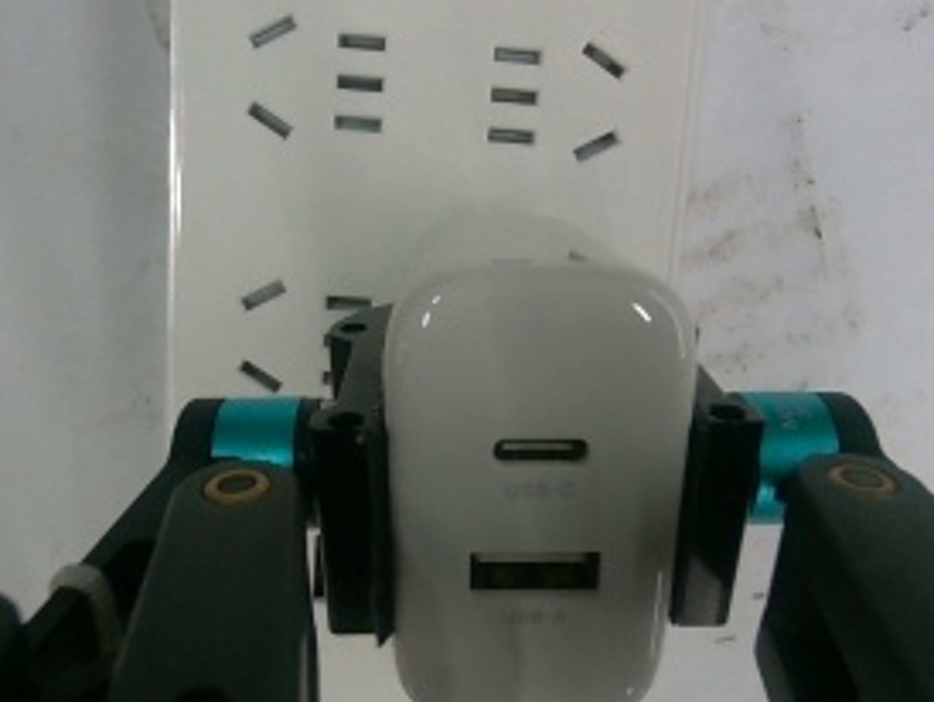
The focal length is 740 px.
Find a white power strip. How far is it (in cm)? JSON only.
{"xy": [383, 117], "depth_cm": 12.1}
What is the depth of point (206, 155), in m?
0.121
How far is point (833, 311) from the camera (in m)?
0.159
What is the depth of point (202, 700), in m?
0.051
